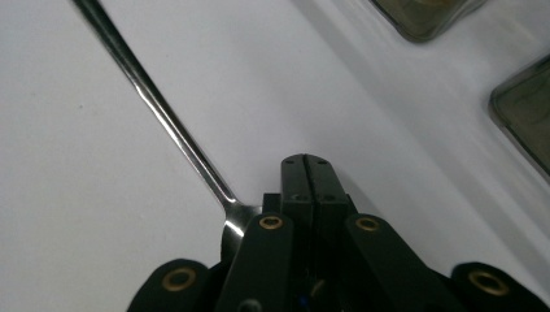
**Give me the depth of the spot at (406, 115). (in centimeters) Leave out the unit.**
12

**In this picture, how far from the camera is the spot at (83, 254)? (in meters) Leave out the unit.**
0.11

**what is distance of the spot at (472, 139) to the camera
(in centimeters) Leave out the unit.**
11

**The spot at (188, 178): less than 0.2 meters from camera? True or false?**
true

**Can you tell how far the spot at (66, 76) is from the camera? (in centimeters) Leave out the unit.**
13

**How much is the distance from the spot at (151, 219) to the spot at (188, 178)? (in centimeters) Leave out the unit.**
2

